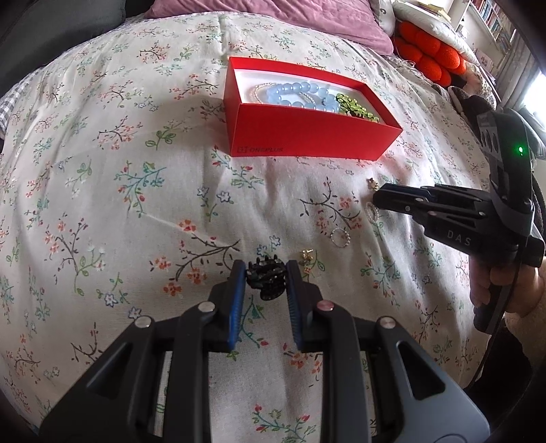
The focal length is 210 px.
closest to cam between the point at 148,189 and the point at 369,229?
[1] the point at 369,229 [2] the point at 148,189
2
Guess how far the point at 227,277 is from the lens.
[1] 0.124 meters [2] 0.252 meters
1
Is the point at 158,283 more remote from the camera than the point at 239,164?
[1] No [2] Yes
1
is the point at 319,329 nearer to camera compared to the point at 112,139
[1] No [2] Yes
2
